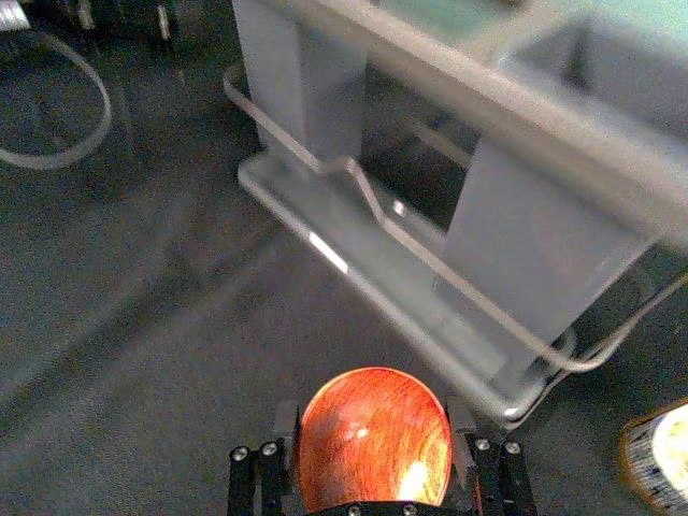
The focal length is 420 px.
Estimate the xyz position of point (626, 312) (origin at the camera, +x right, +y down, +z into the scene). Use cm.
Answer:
(17.3, 3.2, 25.6)

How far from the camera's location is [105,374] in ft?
0.76

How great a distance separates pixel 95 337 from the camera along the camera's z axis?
0.796ft

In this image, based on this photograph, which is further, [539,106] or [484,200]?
[484,200]

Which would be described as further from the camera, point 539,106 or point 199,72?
point 199,72

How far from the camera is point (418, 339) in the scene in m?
0.23

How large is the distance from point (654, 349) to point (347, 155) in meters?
0.21

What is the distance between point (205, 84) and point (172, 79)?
0.109ft

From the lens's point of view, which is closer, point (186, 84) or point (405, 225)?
point (405, 225)

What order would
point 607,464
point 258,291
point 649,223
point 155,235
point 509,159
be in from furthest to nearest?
1. point 155,235
2. point 258,291
3. point 607,464
4. point 509,159
5. point 649,223

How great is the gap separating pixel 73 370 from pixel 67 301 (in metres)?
0.05

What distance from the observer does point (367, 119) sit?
35.6 centimetres

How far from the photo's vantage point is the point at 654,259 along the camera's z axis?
279 millimetres

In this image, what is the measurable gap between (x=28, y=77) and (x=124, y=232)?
0.22 meters

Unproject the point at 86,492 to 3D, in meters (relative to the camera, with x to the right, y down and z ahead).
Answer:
(-0.122, 0.111, 0.199)

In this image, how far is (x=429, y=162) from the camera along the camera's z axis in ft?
1.07

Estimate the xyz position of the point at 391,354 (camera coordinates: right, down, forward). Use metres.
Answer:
(0.027, 0.053, 0.235)

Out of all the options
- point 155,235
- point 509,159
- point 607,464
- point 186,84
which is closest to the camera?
point 509,159

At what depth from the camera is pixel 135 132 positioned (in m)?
0.34

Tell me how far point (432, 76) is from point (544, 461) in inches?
7.39

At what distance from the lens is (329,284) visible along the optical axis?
26.1 centimetres

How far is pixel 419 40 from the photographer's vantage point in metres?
0.13

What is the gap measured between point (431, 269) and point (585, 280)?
0.13m
